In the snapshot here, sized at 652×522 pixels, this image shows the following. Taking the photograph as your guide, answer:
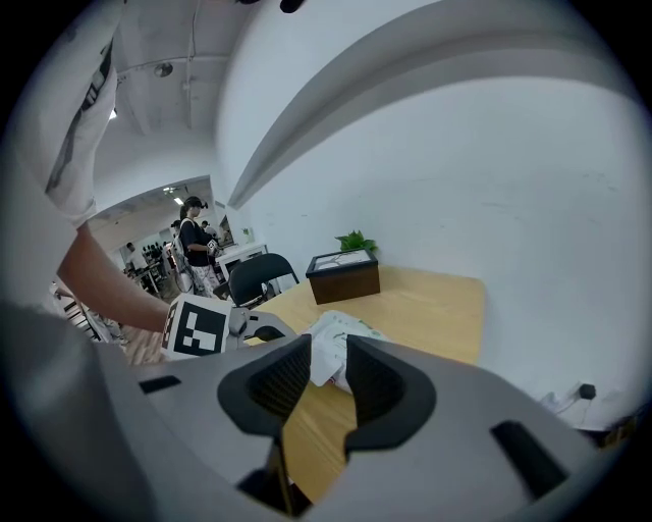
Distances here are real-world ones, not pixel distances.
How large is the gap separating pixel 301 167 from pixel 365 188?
1.547 ft

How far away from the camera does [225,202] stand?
8.013 feet

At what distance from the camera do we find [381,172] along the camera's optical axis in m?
0.50

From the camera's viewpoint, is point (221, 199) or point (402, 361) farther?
point (221, 199)

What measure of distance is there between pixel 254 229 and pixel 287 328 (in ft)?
6.77

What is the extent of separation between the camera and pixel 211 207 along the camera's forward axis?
2929mm

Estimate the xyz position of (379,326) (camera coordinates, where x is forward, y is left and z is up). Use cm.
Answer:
(33.0, -12.0, -15.5)

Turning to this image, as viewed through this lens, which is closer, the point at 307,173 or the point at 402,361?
the point at 402,361

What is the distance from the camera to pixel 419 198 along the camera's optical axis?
438 millimetres

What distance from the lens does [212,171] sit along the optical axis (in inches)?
88.11

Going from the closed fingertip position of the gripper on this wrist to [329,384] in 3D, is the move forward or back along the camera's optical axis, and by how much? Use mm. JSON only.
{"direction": "forward", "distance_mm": 122}

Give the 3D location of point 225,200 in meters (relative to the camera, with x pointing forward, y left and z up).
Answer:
(2.387, 1.848, 1.080)

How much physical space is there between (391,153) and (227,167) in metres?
2.07

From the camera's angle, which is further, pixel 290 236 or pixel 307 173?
pixel 290 236

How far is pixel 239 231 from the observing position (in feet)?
8.57

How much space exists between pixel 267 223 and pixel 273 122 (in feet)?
3.40

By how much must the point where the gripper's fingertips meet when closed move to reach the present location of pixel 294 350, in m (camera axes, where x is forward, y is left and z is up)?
(-0.021, 0.013, -0.002)

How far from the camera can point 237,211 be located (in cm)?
245.9

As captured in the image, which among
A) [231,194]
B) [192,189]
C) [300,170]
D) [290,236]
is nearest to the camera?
[300,170]

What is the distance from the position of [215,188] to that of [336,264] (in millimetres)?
3146

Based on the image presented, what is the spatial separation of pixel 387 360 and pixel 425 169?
20.99 inches

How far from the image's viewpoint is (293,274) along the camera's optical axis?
1.11 metres

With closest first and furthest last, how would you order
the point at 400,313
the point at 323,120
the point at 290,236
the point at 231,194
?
the point at 400,313 → the point at 323,120 → the point at 290,236 → the point at 231,194

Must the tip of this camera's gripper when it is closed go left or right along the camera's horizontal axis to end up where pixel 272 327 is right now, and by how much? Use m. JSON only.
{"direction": "left", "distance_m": 0.079}

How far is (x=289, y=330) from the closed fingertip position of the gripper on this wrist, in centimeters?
15.7

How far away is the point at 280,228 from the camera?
130.7cm

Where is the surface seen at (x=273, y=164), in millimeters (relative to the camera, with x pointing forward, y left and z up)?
(1044, 419, 737)
